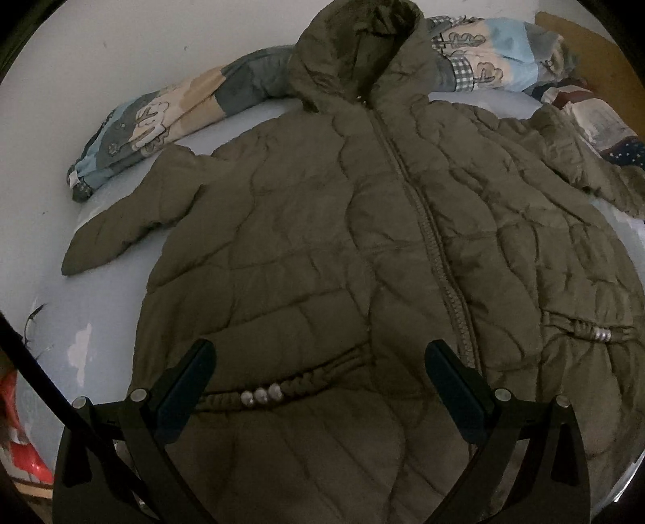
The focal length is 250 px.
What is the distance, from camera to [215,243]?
0.191 metres

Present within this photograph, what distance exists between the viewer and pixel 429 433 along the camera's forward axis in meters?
0.092

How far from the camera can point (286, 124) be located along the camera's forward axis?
317mm

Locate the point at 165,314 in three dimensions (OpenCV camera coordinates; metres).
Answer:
(-0.118, 0.034, 0.160)

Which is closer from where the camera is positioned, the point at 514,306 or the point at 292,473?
the point at 292,473

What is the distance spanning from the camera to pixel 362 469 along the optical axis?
0.295ft

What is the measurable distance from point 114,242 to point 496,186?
1.539 feet

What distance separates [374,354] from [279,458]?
7.7 centimetres

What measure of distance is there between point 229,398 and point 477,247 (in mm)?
182

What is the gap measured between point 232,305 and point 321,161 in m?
0.161

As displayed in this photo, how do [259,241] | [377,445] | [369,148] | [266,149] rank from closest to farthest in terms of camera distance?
1. [377,445]
2. [259,241]
3. [369,148]
4. [266,149]

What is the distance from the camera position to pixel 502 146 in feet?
0.619

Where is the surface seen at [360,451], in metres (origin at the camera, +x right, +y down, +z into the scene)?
(0.019, 0.088, 0.096)

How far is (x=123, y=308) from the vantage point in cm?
22.7

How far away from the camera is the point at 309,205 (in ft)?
0.627

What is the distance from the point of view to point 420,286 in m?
0.138

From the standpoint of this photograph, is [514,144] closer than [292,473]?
No

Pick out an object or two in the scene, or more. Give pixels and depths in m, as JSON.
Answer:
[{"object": "olive jacket", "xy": [323, 250], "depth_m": 0.165}]
